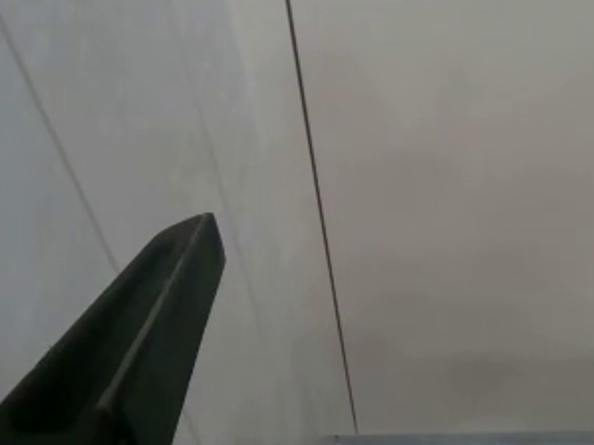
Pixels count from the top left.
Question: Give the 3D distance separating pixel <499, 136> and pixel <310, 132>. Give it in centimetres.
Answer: 12.2 cm.

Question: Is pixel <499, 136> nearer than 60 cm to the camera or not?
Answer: Yes.

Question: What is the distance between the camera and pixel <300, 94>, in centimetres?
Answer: 40.3 cm.

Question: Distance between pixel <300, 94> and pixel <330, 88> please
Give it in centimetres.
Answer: 1.9 cm.

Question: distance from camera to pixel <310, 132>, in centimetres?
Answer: 42.0 cm.

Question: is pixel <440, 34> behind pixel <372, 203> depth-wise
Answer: No.

